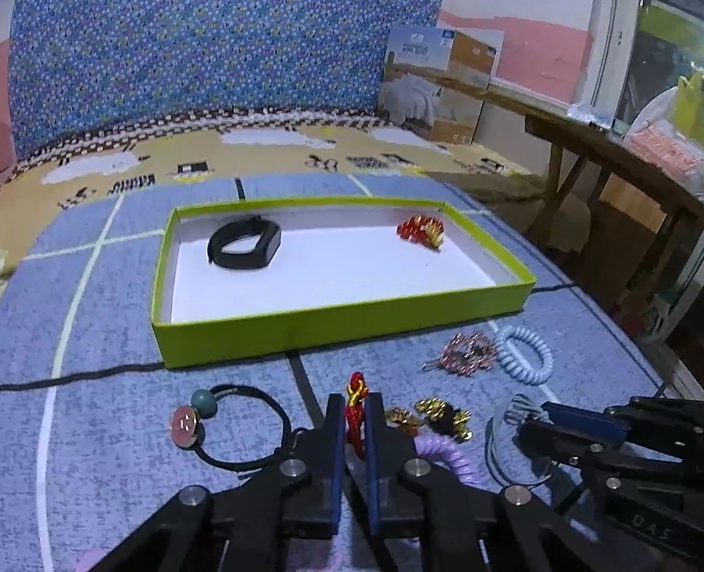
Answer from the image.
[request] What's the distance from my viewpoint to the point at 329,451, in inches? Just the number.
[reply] 3.3
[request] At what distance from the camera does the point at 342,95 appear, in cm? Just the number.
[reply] 135.9
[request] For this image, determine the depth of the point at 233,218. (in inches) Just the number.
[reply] 10.8
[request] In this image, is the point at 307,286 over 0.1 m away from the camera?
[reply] Yes
